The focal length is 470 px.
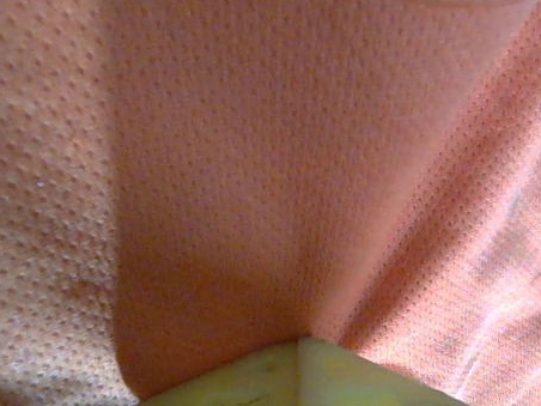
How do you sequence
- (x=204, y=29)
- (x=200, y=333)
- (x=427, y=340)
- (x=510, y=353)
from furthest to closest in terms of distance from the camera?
(x=510, y=353) > (x=427, y=340) > (x=200, y=333) > (x=204, y=29)

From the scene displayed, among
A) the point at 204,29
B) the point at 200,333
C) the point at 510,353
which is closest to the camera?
the point at 204,29

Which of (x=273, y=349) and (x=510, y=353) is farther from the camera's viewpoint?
(x=510, y=353)

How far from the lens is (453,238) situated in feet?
0.308

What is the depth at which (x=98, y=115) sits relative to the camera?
6.4cm

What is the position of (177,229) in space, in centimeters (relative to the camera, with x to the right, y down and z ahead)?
(-1.5, 0.4, 7.5)

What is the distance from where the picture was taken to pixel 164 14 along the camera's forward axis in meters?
0.061

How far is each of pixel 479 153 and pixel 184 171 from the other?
58 millimetres

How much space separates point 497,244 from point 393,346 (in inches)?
1.29

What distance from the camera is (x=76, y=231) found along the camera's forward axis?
0.069 m

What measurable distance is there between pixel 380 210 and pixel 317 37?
3.4cm

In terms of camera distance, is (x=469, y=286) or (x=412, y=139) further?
(x=469, y=286)

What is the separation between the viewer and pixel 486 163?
90 mm

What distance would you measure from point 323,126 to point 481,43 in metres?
0.032

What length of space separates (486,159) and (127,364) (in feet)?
0.254

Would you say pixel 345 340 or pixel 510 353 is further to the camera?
pixel 510 353

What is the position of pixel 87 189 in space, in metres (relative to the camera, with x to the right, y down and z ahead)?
(-0.026, -0.002, 0.067)

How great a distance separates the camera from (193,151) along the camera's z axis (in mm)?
70

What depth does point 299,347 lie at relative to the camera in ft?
0.281

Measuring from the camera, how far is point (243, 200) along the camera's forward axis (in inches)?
2.97

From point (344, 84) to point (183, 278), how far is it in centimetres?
4.1

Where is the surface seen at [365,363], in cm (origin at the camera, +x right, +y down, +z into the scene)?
(1.6, 2.7, 7.9)

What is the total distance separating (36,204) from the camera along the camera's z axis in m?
0.065
